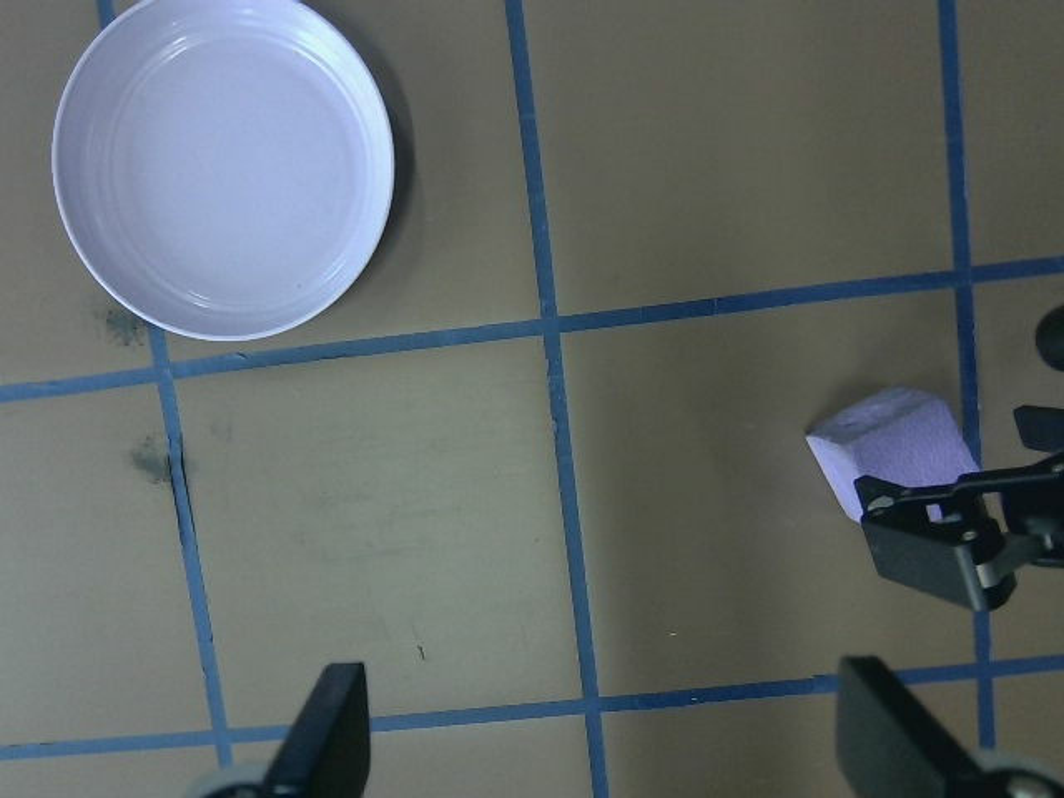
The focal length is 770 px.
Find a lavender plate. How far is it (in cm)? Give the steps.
Position in the image: (226, 157)
Opposite edges: (52, 171), (394, 171)
Span in the image = 394 - 52 = 342 px
True span ≈ 19.7 cm
Distance from the camera = focal length · true span / span in the image = 770 · 19.7 / 342 = 44.4 cm
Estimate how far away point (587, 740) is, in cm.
48.1
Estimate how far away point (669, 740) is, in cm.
47.9
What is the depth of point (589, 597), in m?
0.472
